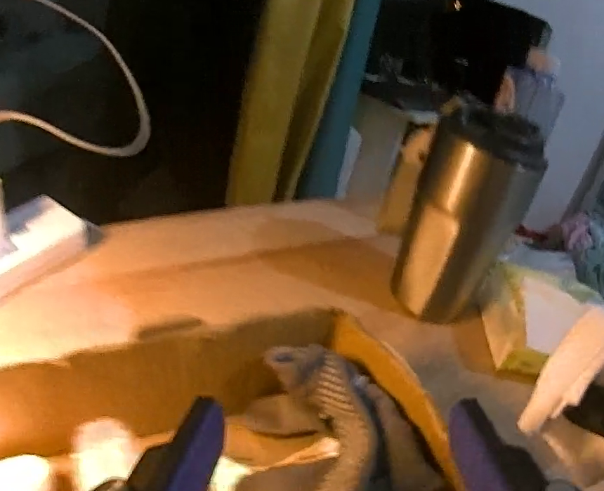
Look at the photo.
the cardboard box at (399,364) depth (from camera): 197 mm
